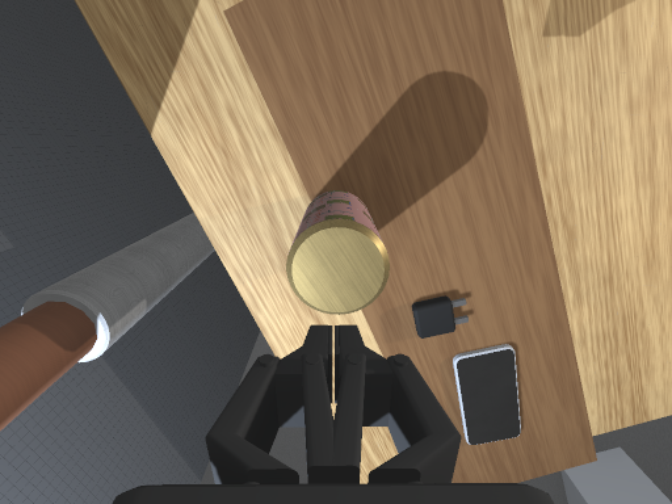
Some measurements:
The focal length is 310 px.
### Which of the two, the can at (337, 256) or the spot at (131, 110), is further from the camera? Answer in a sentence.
Seen from the camera, of the can at (337, 256) and the spot at (131, 110) the further one is the spot at (131, 110).

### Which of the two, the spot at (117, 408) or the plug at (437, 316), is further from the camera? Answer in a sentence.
Seen from the camera, of the spot at (117, 408) and the plug at (437, 316) the further one is the spot at (117, 408).

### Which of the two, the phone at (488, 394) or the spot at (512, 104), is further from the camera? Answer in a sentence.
Seen from the camera, of the phone at (488, 394) and the spot at (512, 104) the further one is the phone at (488, 394).

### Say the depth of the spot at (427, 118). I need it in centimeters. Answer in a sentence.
The range from the camera to the spot at (427, 118) is 27.6 cm.

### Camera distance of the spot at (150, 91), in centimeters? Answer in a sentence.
In this image, the depth of the spot at (150, 91) is roughly 26.8 cm.

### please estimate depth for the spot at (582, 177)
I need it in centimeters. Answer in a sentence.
Relative to the camera, the spot at (582, 177) sits at a depth of 29.5 cm.

